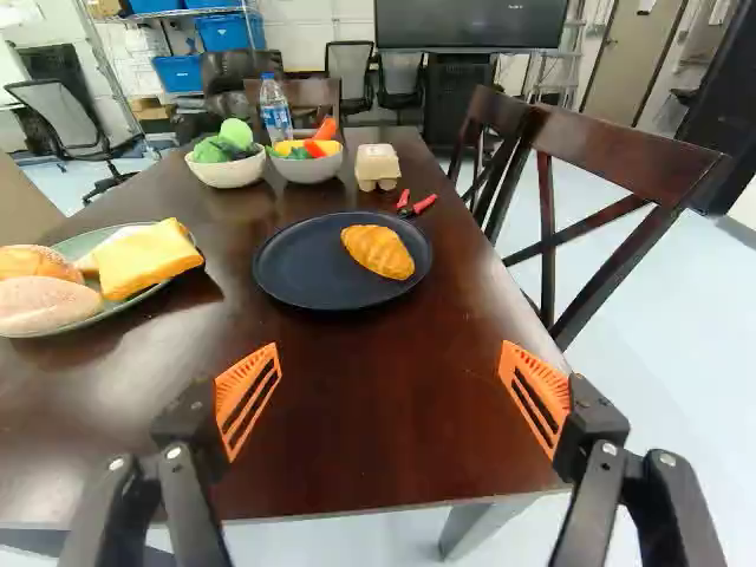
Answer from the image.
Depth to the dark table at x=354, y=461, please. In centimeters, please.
22.1 centimeters.
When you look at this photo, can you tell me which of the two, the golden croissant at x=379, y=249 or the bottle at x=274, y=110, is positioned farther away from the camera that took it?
The bottle.
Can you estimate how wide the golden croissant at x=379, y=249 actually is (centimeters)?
6.3 centimeters.
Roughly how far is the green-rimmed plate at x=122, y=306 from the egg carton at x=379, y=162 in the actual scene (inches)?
19.4 inches.
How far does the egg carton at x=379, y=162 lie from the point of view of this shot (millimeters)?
592 millimeters.
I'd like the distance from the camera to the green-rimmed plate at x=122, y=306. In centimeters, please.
31.1 centimeters.
